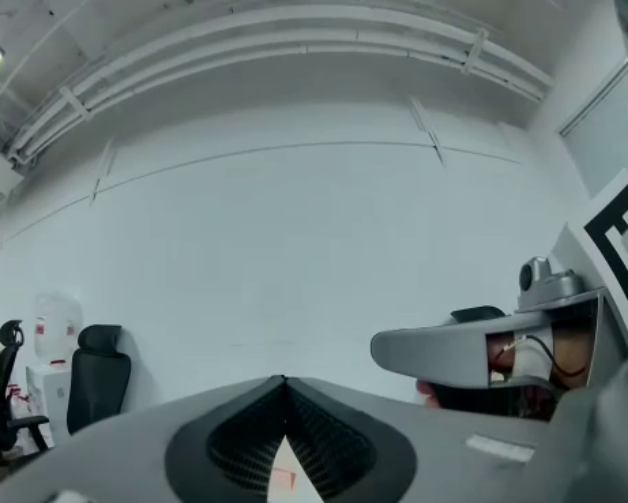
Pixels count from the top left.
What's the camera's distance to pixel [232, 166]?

around 46.4in

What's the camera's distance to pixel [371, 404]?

around 2.8in

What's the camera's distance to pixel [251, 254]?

around 39.3in

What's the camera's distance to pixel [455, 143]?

around 51.6in

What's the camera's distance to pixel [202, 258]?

around 38.8in

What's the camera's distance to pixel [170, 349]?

around 32.4in

